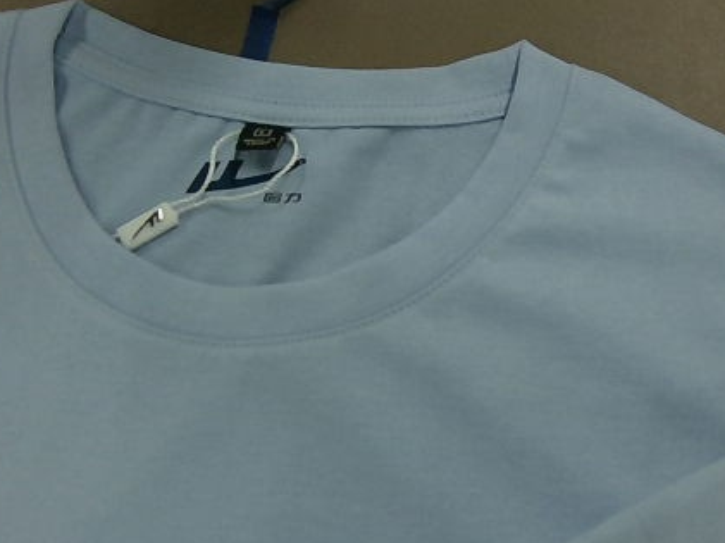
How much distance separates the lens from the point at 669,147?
250 mm

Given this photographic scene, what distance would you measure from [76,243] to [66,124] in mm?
44

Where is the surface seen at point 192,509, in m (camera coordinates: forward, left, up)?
(0.223, 0.046, -0.064)

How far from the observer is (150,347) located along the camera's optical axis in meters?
0.240

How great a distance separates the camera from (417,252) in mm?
244

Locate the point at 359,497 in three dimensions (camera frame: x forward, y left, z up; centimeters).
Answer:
(22.1, 0.1, -6.1)

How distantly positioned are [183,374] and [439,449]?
0.077m

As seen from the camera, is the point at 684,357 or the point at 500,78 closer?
the point at 684,357

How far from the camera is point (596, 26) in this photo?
0.884 feet

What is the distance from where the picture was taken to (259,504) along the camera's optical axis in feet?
0.730

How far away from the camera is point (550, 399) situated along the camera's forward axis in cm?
22.6

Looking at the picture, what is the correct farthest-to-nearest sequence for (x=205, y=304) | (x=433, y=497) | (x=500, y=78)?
1. (x=500, y=78)
2. (x=205, y=304)
3. (x=433, y=497)

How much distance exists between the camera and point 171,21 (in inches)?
11.07

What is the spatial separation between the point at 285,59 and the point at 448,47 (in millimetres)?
57

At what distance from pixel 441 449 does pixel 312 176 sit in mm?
94

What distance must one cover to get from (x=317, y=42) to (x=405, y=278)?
3.63 inches

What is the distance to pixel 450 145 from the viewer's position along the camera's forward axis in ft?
0.841

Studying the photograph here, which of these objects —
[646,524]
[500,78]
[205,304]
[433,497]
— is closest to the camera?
[646,524]

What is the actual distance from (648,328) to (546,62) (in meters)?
0.096

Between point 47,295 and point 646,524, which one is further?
point 47,295

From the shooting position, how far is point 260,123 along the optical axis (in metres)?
0.263

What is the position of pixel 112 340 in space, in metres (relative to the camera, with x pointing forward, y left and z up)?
(0.242, 0.073, -0.020)

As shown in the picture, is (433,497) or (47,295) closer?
(433,497)
